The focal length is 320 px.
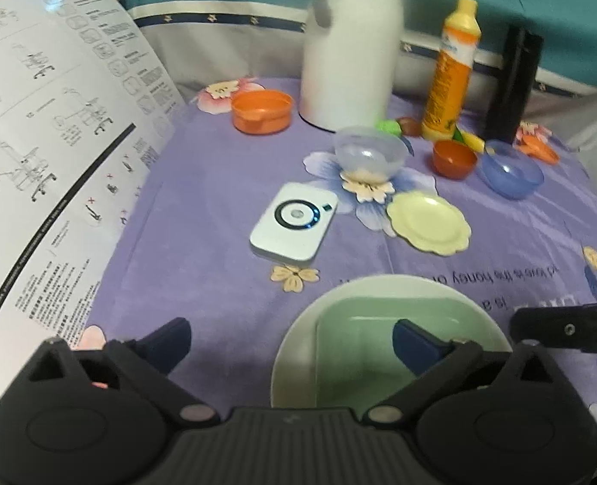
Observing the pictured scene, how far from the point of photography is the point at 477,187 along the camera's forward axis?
1.265 feet

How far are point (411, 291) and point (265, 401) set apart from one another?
14.1 cm

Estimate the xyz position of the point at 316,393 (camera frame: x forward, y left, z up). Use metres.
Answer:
(0.192, -0.012, -0.098)

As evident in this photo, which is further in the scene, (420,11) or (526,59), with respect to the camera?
(420,11)

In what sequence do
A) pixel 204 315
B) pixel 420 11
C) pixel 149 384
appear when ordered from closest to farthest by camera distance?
pixel 149 384
pixel 204 315
pixel 420 11

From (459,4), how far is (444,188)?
0.892 feet

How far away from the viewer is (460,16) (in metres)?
0.316

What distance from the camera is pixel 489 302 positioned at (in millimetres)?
261

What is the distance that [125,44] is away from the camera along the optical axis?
0.419 metres

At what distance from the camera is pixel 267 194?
13.66 inches

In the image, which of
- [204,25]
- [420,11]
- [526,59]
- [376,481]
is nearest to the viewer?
[376,481]

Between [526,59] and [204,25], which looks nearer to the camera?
[526,59]

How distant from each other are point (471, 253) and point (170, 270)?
301 mm

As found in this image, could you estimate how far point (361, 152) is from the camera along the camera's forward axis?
1.285 feet

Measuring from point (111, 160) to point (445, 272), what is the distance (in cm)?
40.4

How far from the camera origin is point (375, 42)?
0.355 m

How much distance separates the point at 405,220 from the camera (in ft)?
1.062

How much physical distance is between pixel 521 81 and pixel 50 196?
0.664 meters

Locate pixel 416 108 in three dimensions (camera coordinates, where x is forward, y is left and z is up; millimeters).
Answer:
(531, -222, 251)

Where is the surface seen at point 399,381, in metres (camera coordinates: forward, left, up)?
(0.202, -0.072, -0.097)

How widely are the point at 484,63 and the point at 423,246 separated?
16.38 inches

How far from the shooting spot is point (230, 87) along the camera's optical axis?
52.3 cm

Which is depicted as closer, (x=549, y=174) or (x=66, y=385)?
(x=66, y=385)
